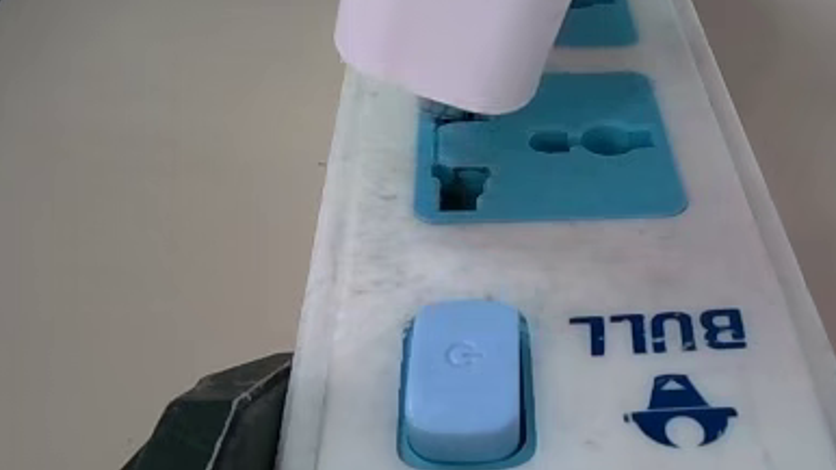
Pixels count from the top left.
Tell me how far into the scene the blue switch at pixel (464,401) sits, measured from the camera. 3.1 inches
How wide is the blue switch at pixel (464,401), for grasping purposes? 0.4 inches
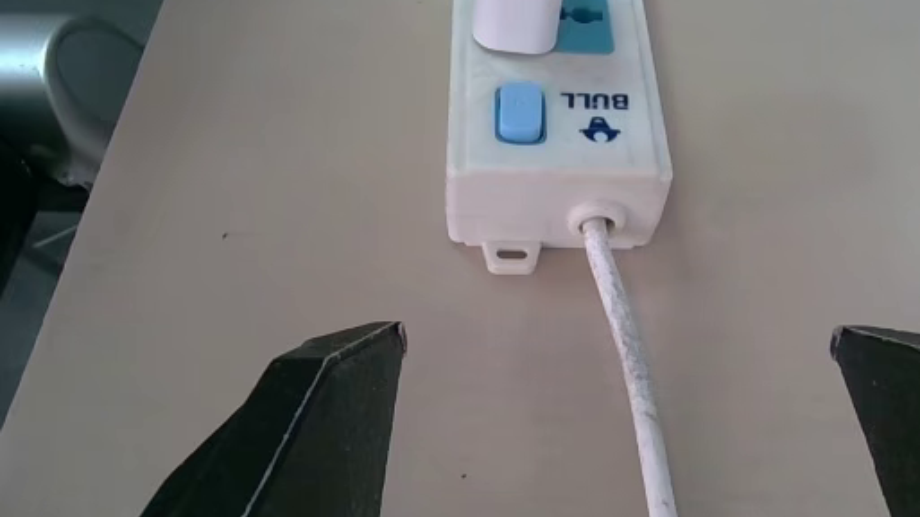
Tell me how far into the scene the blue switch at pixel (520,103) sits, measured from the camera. 7.4 inches
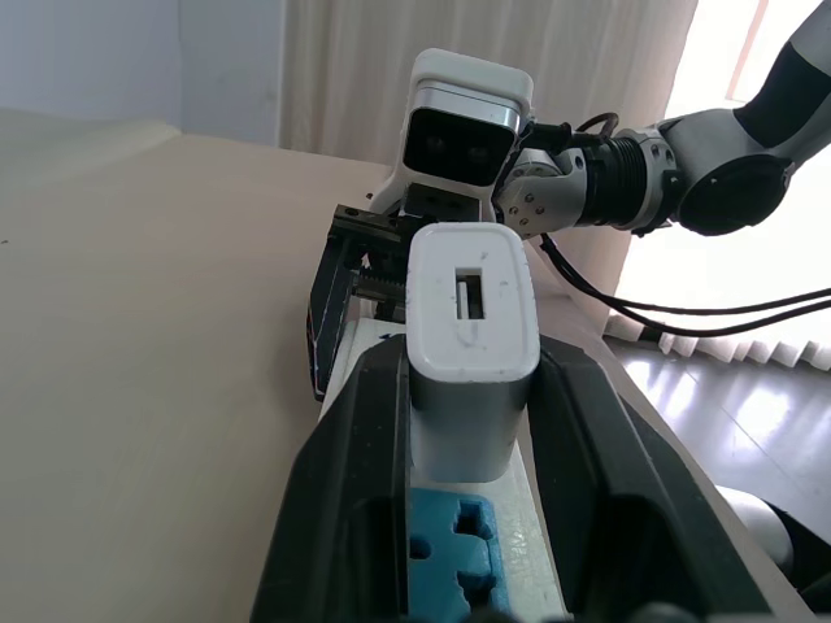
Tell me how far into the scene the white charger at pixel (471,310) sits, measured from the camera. 3.8 inches
